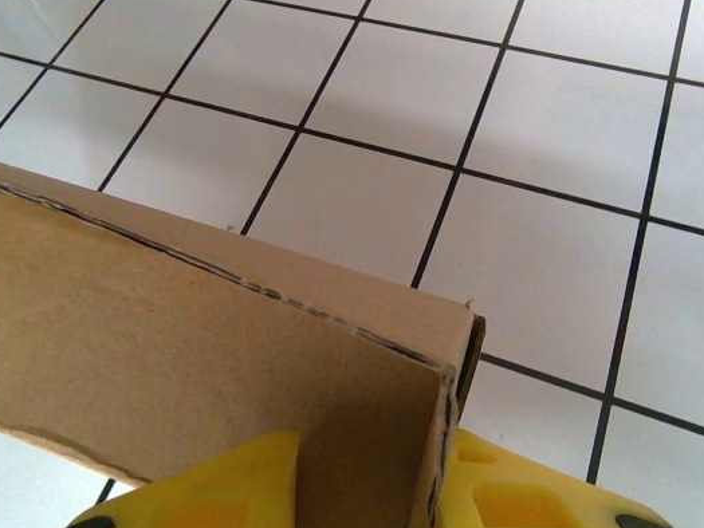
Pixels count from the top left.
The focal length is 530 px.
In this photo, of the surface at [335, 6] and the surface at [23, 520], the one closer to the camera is the surface at [23, 520].
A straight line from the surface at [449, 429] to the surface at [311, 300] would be 34 mm long.
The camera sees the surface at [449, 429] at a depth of 87 mm.
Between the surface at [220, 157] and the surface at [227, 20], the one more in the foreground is the surface at [220, 157].
